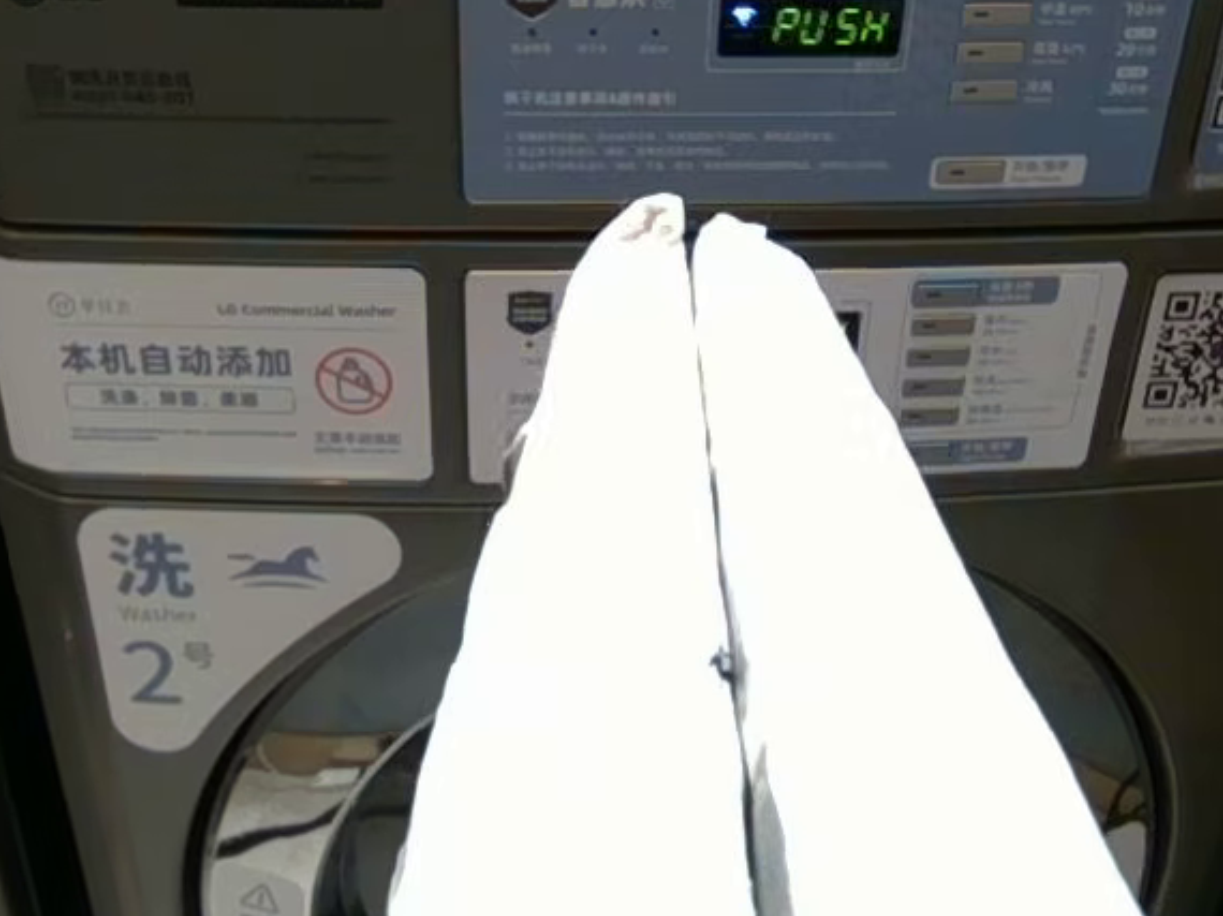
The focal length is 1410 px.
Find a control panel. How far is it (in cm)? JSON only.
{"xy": [829, 69], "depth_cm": 53.4}
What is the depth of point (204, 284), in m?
0.573
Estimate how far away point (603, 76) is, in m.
0.530
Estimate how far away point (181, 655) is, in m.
0.671
